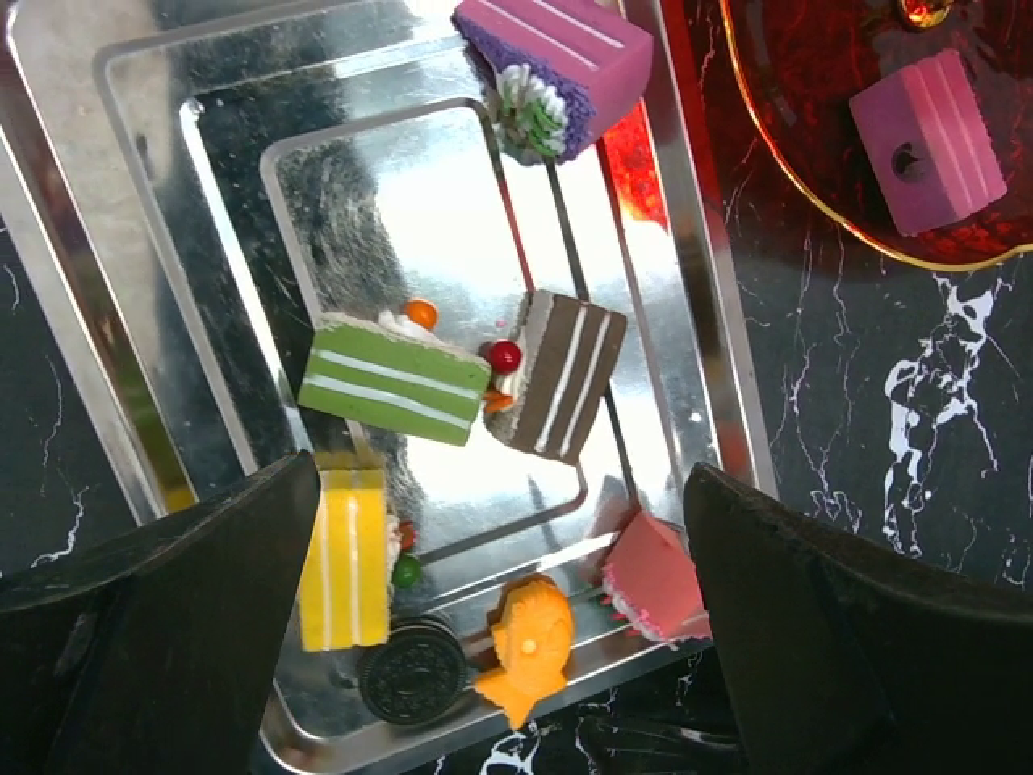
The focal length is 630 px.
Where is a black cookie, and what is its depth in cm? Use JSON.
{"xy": [410, 677], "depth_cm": 27.1}
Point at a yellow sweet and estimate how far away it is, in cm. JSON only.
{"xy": [346, 577], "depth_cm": 23.1}
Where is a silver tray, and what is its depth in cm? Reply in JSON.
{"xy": [270, 162], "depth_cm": 23.5}
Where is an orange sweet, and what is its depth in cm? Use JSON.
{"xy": [417, 310], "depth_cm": 25.1}
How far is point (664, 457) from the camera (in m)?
0.289
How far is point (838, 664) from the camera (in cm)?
7.8
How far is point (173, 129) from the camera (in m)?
0.226
